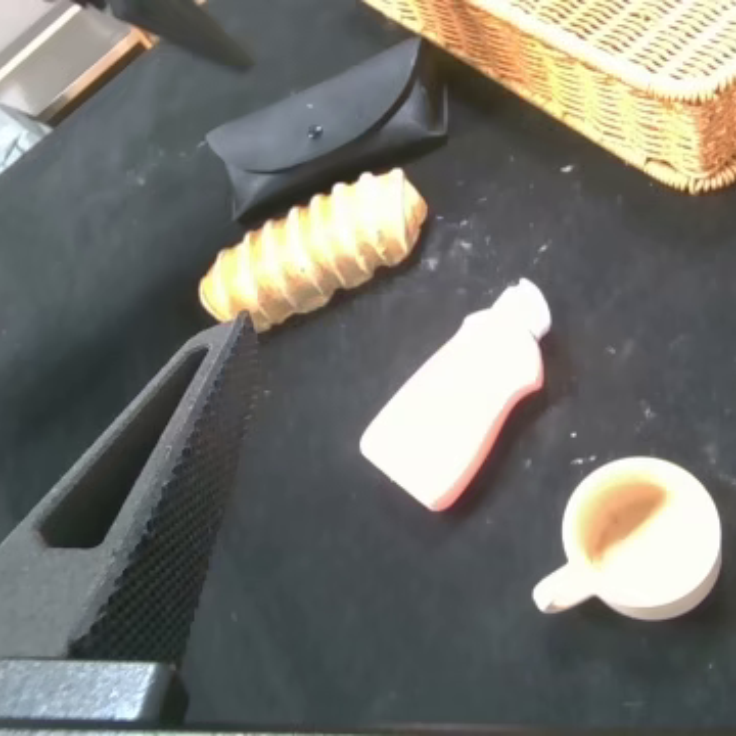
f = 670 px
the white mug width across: 5.6 cm
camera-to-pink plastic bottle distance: 30.4 cm
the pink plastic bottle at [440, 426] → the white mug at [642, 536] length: 9.9 cm
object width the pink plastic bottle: 4.6 cm
